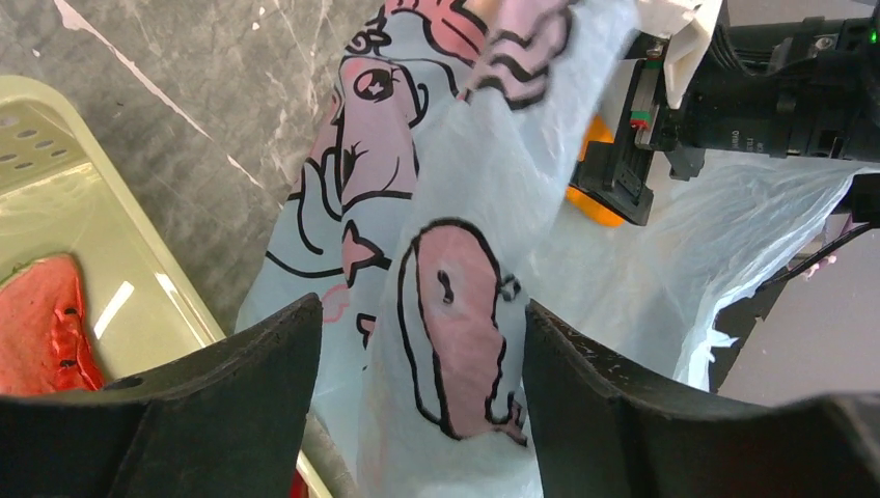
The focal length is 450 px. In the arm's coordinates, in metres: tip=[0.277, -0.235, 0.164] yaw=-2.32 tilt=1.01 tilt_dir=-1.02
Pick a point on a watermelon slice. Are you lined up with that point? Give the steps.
Watermelon slice: pixel (47, 362)
Going straight down, the gripper lands at: (420, 304)
Error right in the picture ≈ -0.143 m
Error up in the picture ≈ -0.033 m
Picture right, in the arm's axes = (cos(yaw), sin(yaw)) = (cos(-2.32), sin(-2.32)) = (-0.681, -0.732)
Picture up, in the arm's axes = (-sin(yaw), cos(yaw)) = (0.732, -0.681)
Move = error right × picture right + error up × picture up = -0.143 × (-0.681, -0.732) + (-0.033) × (0.732, -0.681) = (0.073, 0.127) m
Target = tip + move = (0.277, -0.235) + (0.073, 0.127) = (0.350, -0.108) m
Distance to move = √(0.073² + 0.127²) = 0.146 m
Lined up (within 0.02 m)? 0.146 ≥ 0.02, so no
